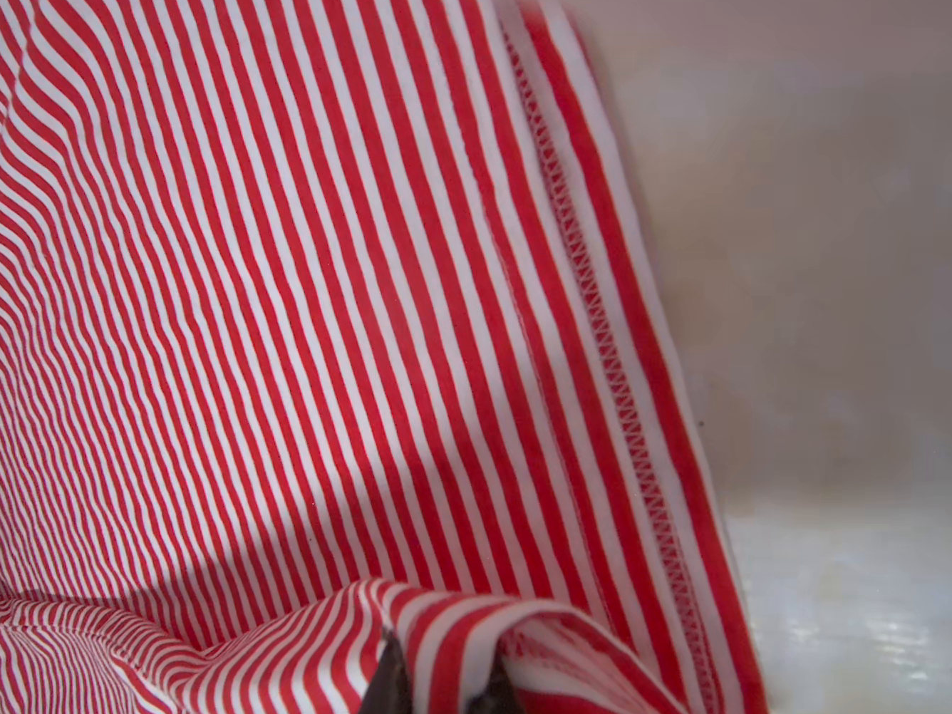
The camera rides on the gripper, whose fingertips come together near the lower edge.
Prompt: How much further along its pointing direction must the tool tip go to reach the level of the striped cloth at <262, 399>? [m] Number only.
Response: 0.088

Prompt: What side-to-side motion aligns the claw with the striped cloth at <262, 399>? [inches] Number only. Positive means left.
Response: 2.5

